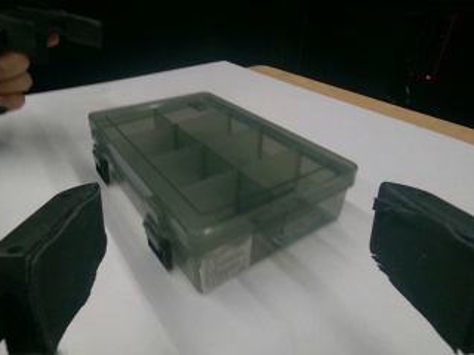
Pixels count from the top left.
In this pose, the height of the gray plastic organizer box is 2 in.
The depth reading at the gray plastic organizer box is 9 in.
